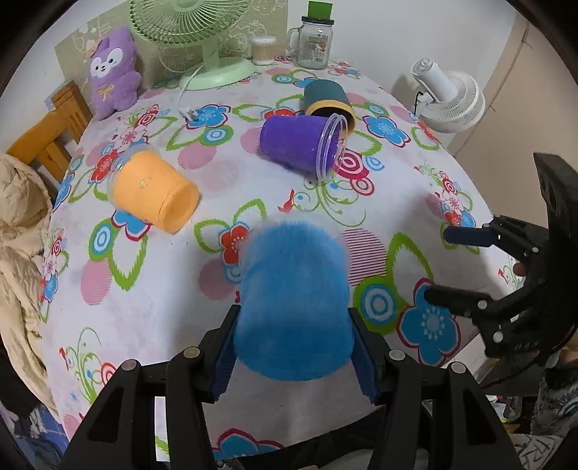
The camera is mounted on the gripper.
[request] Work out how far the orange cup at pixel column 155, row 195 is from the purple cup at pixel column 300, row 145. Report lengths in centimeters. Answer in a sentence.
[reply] The distance of the orange cup at pixel column 155, row 195 from the purple cup at pixel column 300, row 145 is about 14.0 cm.
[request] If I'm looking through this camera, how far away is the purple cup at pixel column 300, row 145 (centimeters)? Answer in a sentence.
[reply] The estimated depth of the purple cup at pixel column 300, row 145 from the camera is 19.4 cm.
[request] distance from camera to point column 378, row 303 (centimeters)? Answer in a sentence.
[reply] The distance between the lens and point column 378, row 303 is 19.0 cm.
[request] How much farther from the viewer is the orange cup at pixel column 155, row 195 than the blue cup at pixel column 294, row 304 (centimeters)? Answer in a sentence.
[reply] The distance from the camera to the orange cup at pixel column 155, row 195 exceeds that to the blue cup at pixel column 294, row 304 by 7.5 cm.
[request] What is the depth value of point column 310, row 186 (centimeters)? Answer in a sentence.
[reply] Looking through the camera, point column 310, row 186 is about 23.6 cm away.
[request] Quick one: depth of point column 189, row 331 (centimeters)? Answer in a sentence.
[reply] The estimated depth of point column 189, row 331 from the camera is 17.0 cm.
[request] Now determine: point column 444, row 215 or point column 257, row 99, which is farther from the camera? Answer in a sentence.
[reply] Seen from the camera, of point column 444, row 215 and point column 257, row 99 the further one is point column 257, row 99.
